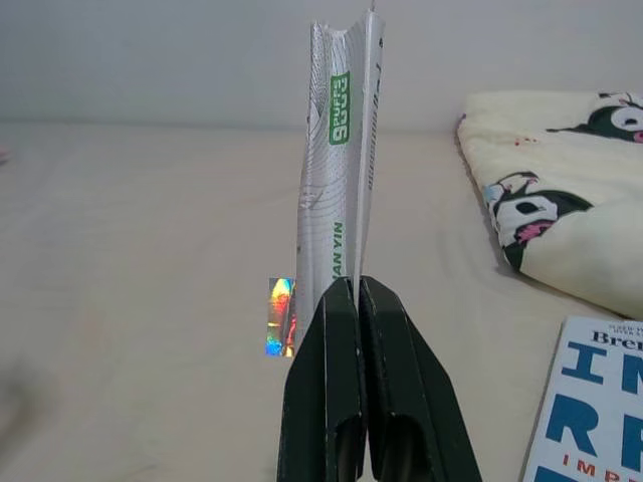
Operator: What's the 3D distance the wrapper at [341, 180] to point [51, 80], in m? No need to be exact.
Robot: 1.05 meters
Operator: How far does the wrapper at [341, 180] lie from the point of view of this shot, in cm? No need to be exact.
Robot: 14 centimeters
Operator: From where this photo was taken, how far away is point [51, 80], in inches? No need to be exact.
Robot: 36 inches
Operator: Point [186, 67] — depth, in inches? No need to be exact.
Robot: 34 inches
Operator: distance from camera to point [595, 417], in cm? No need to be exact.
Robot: 26 centimeters
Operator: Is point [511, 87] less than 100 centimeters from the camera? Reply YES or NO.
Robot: YES
